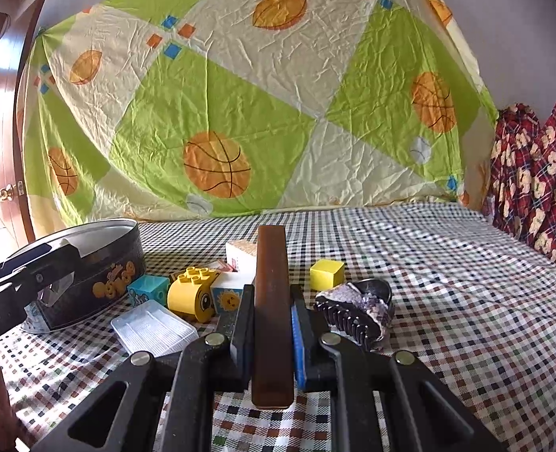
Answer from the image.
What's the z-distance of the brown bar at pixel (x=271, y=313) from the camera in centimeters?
I'd estimate 9.8 centimeters.
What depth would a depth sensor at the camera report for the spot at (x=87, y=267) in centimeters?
Looks like 20.3 centimeters.
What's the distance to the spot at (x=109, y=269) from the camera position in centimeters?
It's about 23.2 centimeters away.
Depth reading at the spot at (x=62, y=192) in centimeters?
Depth: 52.5 centimeters.
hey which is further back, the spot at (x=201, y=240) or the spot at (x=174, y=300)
The spot at (x=201, y=240), I'd say.
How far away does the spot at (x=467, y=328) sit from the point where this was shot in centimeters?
15.0 centimeters or so.
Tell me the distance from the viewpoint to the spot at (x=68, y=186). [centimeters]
It's about 52.9 centimeters away.
